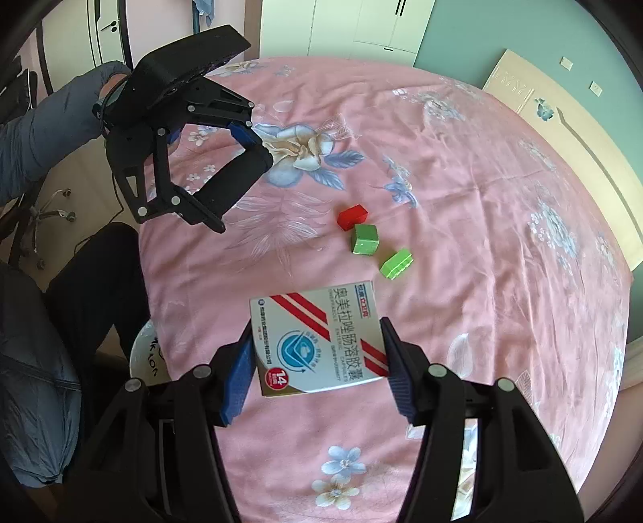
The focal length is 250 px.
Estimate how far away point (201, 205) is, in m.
0.174
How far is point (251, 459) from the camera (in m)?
0.184
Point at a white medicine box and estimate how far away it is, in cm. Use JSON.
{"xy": [318, 338], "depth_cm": 9.6}
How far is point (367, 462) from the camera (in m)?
0.191
